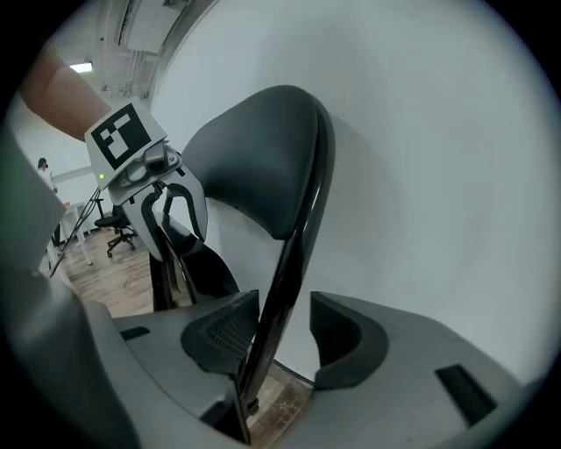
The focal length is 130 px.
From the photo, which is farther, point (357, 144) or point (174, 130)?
point (174, 130)

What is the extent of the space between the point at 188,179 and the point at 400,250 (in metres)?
0.329

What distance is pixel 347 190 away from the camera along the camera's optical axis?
17.3 centimetres

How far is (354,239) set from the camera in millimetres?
175

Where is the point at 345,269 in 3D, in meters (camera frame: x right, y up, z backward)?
(0.098, -0.070, -0.185)

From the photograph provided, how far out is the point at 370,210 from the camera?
16.2 centimetres

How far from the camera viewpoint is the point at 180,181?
0.544ft

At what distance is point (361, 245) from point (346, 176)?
101 millimetres

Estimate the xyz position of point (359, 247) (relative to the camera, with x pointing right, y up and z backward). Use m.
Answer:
(0.112, -0.034, -0.172)

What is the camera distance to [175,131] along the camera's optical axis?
0.414 metres

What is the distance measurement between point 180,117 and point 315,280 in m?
0.773

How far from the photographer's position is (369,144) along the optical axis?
0.484ft

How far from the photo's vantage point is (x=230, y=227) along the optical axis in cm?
31.0

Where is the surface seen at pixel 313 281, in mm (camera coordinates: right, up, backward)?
(55, -99, -215)

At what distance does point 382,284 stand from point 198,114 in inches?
24.60

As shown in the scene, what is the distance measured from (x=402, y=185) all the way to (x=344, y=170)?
84mm

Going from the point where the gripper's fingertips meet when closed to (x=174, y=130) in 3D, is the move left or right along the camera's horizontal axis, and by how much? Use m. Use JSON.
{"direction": "left", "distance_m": 0.474}

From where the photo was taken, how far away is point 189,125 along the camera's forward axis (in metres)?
0.344

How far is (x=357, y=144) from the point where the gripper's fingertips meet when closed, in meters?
0.207

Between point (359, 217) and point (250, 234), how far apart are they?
0.213 metres

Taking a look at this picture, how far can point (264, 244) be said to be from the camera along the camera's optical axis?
0.268 m
